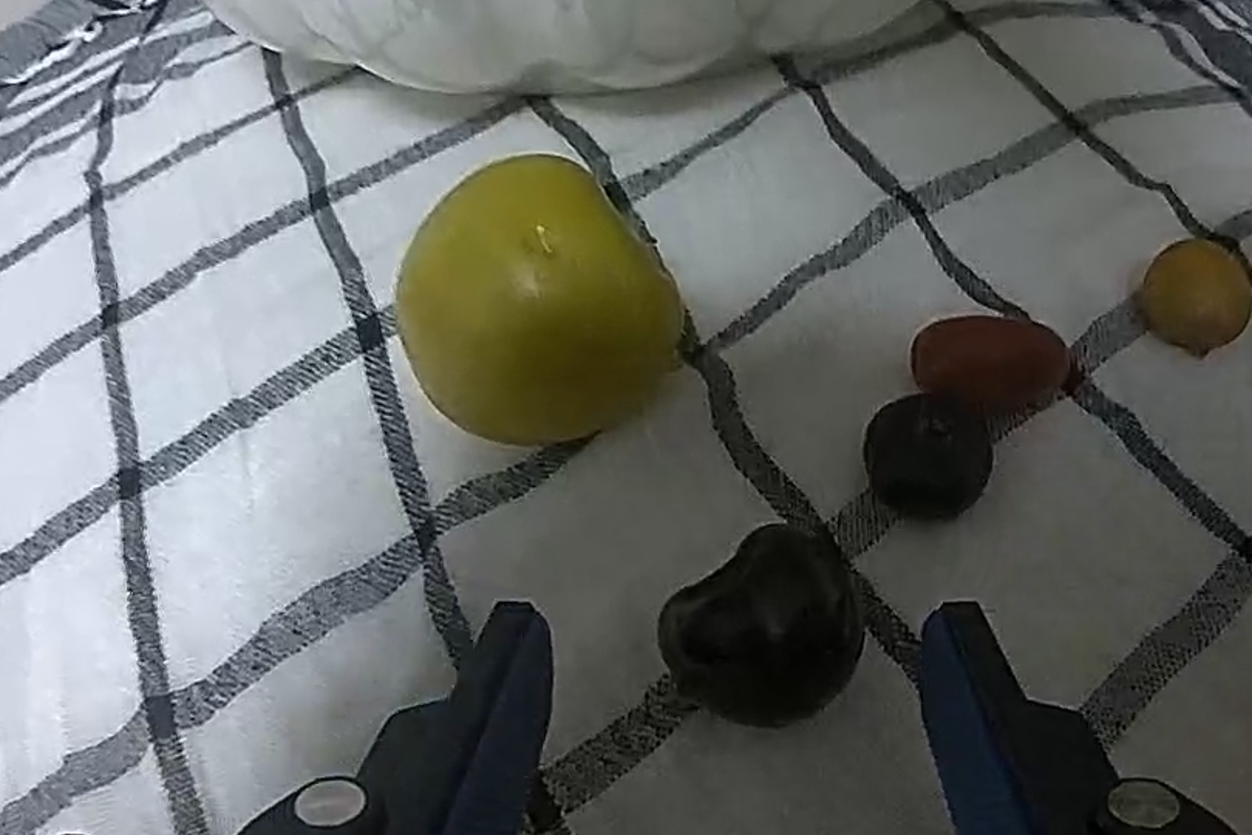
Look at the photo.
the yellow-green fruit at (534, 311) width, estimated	4 centimetres.
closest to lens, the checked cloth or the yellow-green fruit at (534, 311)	The yellow-green fruit.
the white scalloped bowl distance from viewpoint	17 centimetres.
